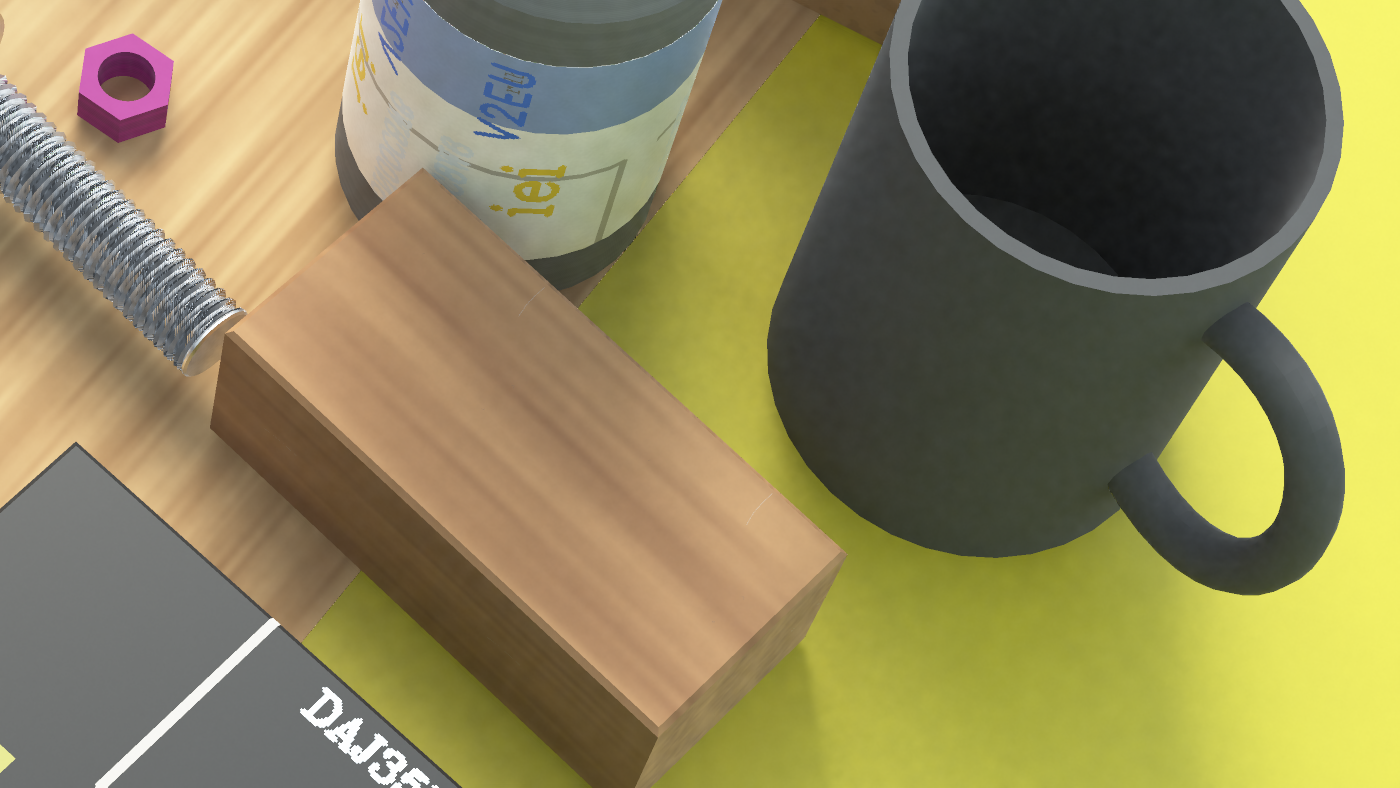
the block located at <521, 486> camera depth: 66 cm
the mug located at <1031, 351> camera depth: 64 cm
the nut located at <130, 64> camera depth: 72 cm
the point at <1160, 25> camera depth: 68 cm
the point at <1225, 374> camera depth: 74 cm
